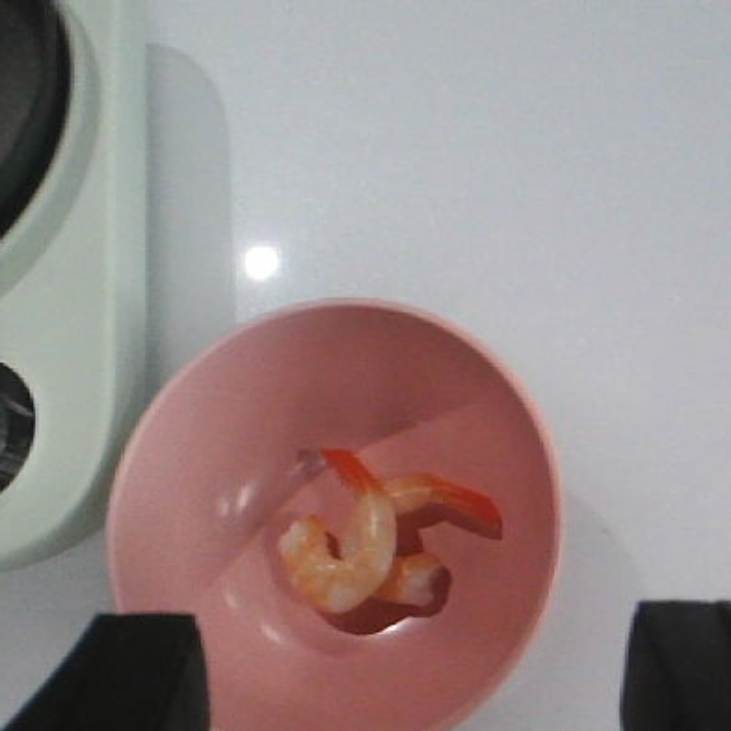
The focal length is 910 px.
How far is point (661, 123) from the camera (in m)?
0.338
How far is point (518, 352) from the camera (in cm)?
32.5
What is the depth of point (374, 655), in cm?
29.2
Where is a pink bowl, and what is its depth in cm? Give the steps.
Pixel: (380, 380)
Edges: (209, 351), (476, 706)
Size in the image = sqrt((476 - 209)**2 + (706 - 351)**2) = 444 px
Actual size ~ 13.0 cm
Depth = focal length * actual size / size in the image = 910 * 13.0 / 444 = 26.6 cm
